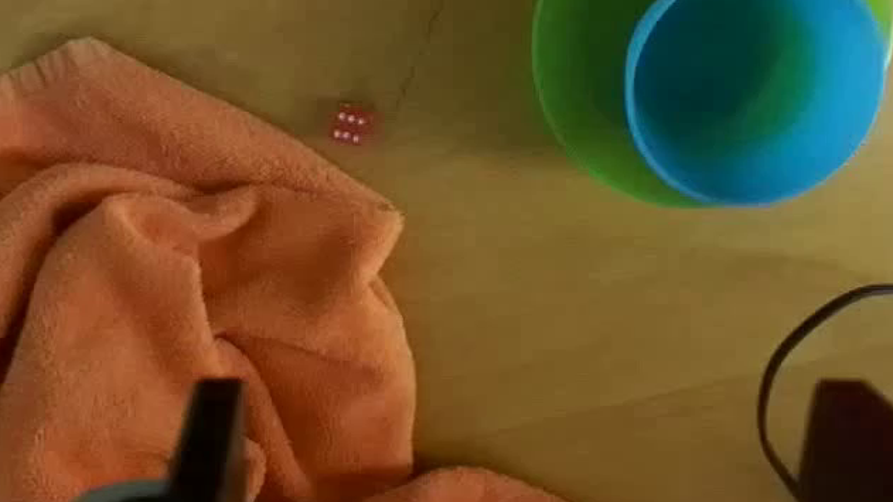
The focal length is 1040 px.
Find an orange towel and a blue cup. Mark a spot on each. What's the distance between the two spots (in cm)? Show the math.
Orange towel: at (130, 249), depth: about 40.6 cm
Blue cup: at (753, 58), depth: about 38.5 cm
Offset in the image plane: about 24.5 cm
Depth offset = 40.6 - 38.5 = 2.1 cm
Straight-line distance = sqrt(offset in the image plane^2 + depth offset^2) = sqrt(24.5^2 + 2.1^2) = 24.6 cm
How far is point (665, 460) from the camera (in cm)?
45.4
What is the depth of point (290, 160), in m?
0.425
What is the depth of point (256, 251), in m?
0.430
